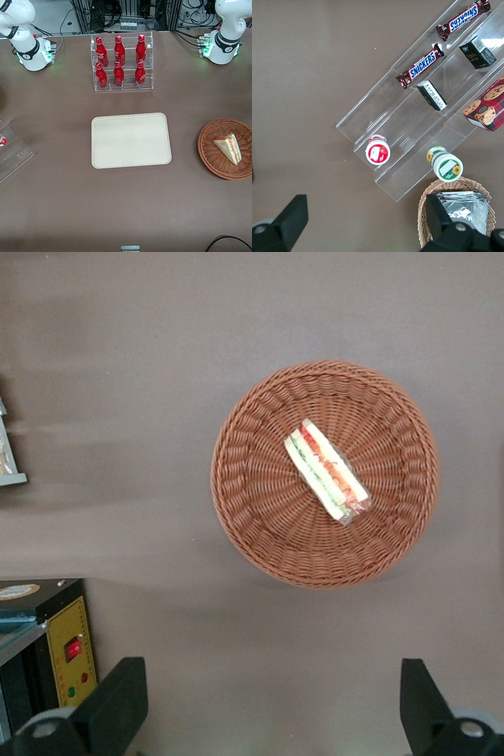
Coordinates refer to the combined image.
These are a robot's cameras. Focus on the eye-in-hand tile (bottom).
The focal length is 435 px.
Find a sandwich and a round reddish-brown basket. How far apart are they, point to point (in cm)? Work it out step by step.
Sandwich: at (327, 470), depth ≈ 51.7 cm
Round reddish-brown basket: at (256, 499), depth ≈ 60.7 cm
Offset in the image plane ≈ 10.0 cm
Depth offset = 60.7 - 51.7 = 9.0 cm
Total distance = √(offset in the image plane² + depth offset²) = √(10.0² + 9.0²) = 13.5 cm
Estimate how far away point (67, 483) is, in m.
0.62
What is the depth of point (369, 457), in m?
0.59
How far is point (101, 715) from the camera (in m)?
0.12
